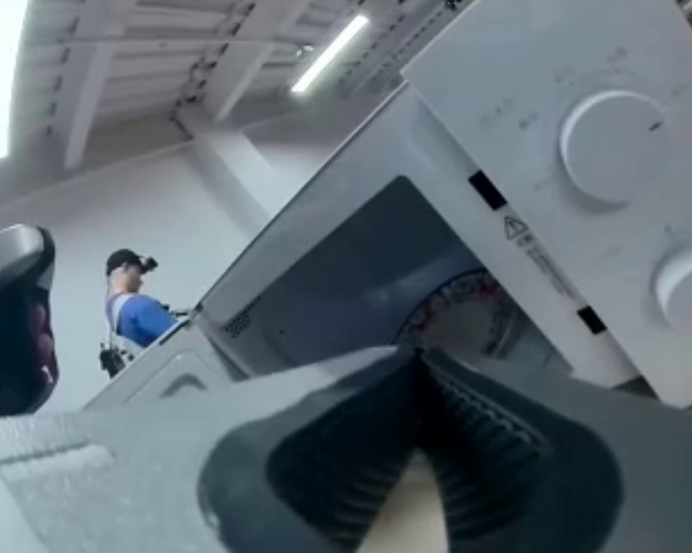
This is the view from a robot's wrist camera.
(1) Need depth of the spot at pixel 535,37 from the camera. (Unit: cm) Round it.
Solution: 8 centimeters
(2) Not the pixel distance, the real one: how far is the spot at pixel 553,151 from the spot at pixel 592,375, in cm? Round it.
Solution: 13 centimeters
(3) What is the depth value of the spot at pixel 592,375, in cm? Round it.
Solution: 16 centimeters
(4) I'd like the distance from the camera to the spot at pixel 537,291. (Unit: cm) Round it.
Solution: 15 centimeters
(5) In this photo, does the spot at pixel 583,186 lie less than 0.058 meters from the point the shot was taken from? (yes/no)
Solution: No
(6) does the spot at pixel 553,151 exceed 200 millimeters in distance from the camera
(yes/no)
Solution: No
